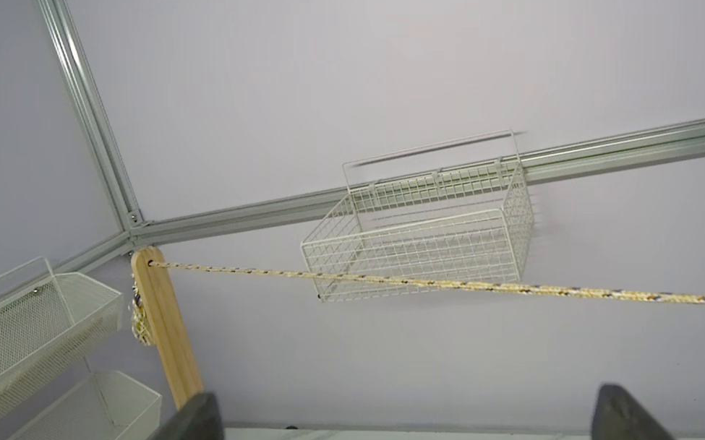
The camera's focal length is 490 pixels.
What's nearer the camera in this picture, the point at 388,124 or the point at 392,397? Answer in a sentence.

For the point at 388,124 versus the point at 392,397, closer to the camera is the point at 388,124.

The point at 401,143 closer than the point at 198,247? Return a boolean.

true

Which lies at the greater depth: the point at 492,355 or the point at 656,74? Answer in a sentence.

Of the point at 492,355 and the point at 656,74, the camera is farther from the point at 492,355.

Can you tell how far the point at 301,193 is from the camera (m)? Answer in a sentence.

The range from the camera to the point at 301,193 is 0.81 m.

Determine the distance from the point at 492,355 to the point at 301,193. I need it in m. Answer in a sentence.

A string stretched from the point at 492,355 to the point at 301,193 would measure 0.38 m.

Work out how far the point at 656,74 is from the point at 388,124. I need it in m. Reply in plain English.

Straight-line distance, the point at 656,74 to the point at 388,124: 0.35 m.

how far is the point at 401,143 from the point at 392,397 in real life
I need it in m. Reply in plain English.

Straight-line distance, the point at 392,397 to the point at 401,143: 0.43 m.

